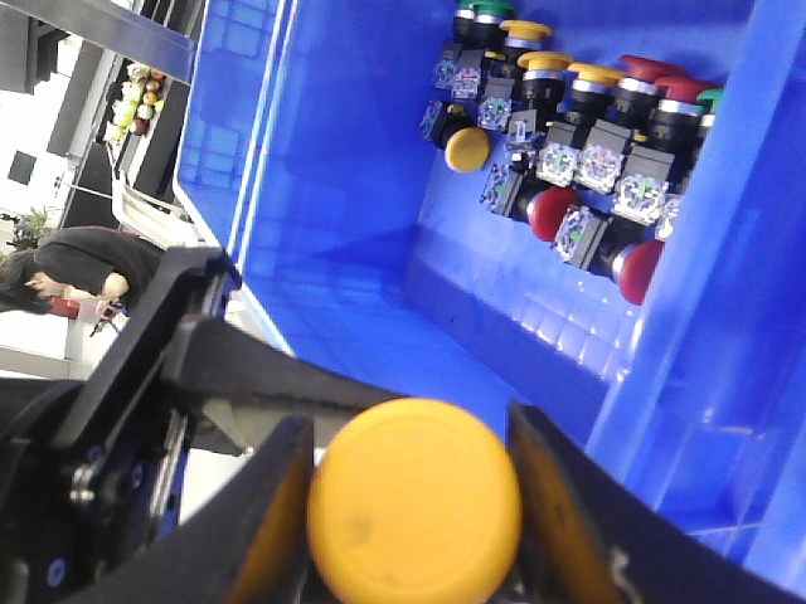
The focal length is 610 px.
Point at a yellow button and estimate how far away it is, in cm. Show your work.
Location: (416, 497)
Edges: (309, 501), (519, 501)
Span in pixels = 519 - 309 = 210 px
True span ~ 3.2 cm
Distance = focal length * true span / span in pixels = 610 * 3.2 / 210 = 9.3 cm
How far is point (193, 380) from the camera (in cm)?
14.9
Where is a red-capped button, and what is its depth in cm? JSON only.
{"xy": [642, 68], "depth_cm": 34.1}
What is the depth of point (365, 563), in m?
0.09
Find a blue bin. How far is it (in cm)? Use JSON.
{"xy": [379, 269], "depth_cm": 59.6}
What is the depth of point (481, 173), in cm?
51.3
